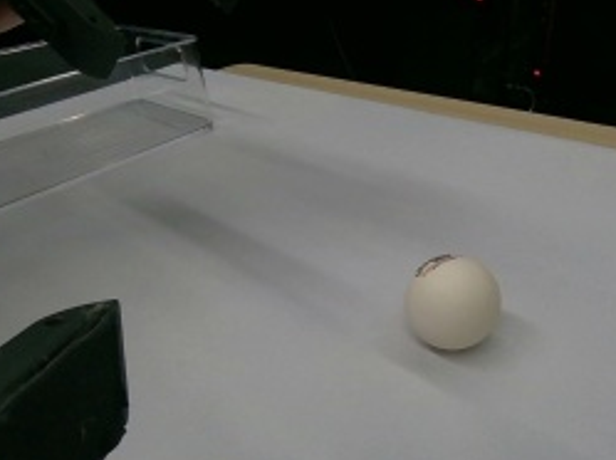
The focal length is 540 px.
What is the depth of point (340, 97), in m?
0.536
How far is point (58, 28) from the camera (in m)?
0.191
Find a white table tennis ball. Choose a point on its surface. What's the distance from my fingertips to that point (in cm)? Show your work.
Where the fingertips would meet: pixel (375, 308), depth ≈ 11.2 cm
White table tennis ball: pixel (451, 295), depth ≈ 21.1 cm
Ahead = object depth − fingertip depth = 21.1 − 11.2 = 9.9 cm
Right of the fingertips ≈ 3.7 cm
Down from the fingertips ≈ 0.1 cm
Total distance = √(ahead² + right² + down²) = √(9.9² + 3.7² + 0.1²) = 10.6 cm
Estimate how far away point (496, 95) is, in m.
1.617
